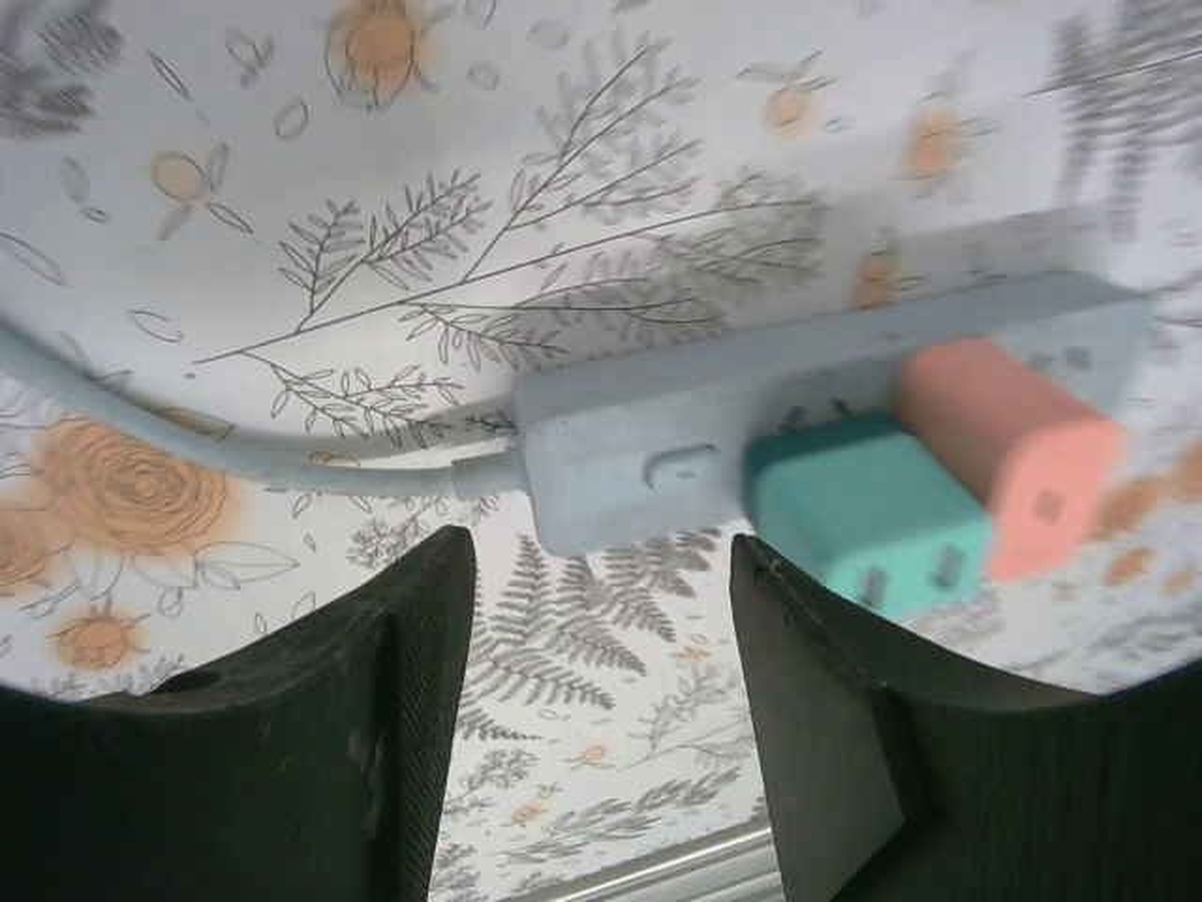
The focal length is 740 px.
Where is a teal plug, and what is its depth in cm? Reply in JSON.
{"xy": [849, 497], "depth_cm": 16.1}
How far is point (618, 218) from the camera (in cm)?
17.5
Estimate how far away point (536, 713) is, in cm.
26.5
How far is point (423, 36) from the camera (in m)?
0.145
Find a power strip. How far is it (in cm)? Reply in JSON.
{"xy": [635, 440], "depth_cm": 17.6}
